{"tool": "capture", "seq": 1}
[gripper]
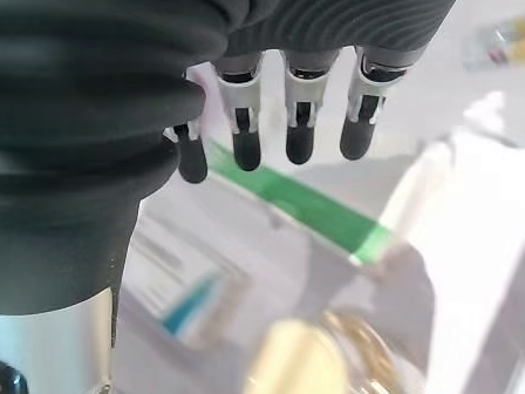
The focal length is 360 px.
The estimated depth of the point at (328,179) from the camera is 27.3 centimetres.
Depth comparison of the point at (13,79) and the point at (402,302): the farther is the point at (402,302).
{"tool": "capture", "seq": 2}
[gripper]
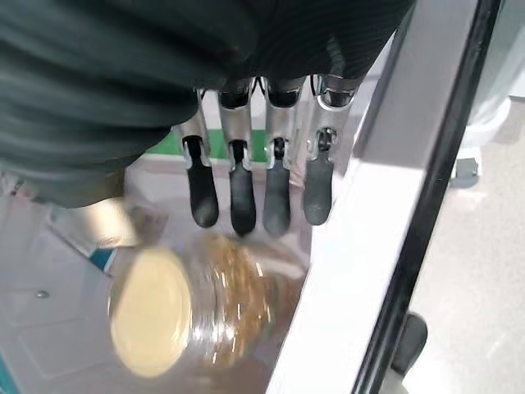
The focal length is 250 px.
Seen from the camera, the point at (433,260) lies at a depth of 58.2 centimetres.
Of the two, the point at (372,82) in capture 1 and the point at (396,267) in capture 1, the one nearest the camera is the point at (372,82) in capture 1.
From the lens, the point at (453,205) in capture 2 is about 57.6 centimetres away.
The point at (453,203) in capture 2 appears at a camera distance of 57.6 centimetres.
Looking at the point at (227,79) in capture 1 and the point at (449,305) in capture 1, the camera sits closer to the point at (227,79) in capture 1.
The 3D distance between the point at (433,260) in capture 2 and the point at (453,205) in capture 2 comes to 13.3 centimetres.
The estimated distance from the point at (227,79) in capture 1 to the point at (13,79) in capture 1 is 9.7 centimetres.
